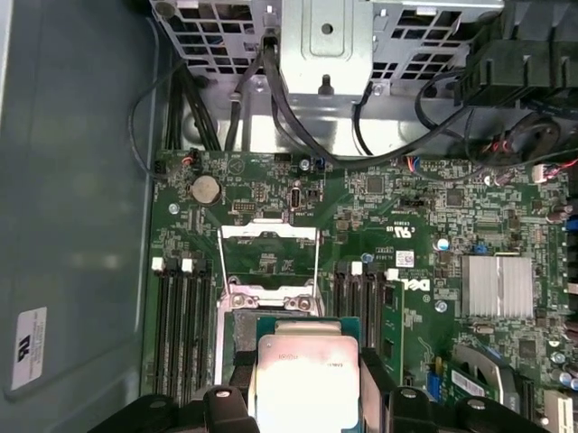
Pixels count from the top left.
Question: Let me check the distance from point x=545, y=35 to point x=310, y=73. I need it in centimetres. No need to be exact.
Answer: 13 centimeters

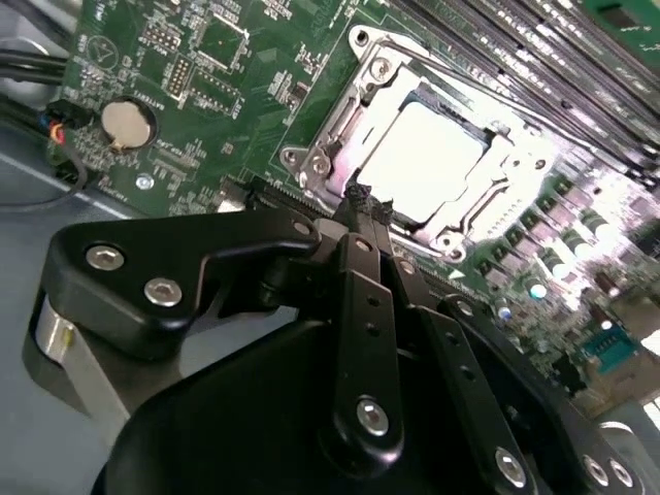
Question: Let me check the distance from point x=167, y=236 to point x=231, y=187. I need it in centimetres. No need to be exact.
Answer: 9 centimeters

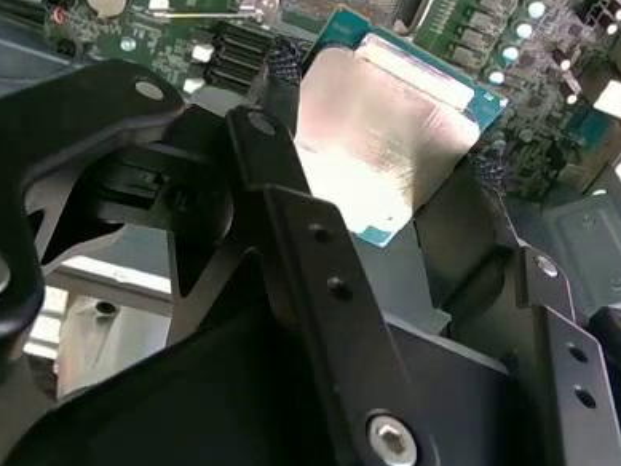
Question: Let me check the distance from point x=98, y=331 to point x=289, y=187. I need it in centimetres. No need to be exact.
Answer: 39 centimeters

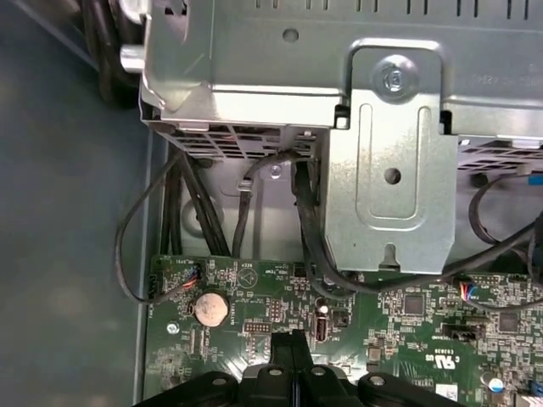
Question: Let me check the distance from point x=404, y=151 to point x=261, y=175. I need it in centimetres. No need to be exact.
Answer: 11 centimeters

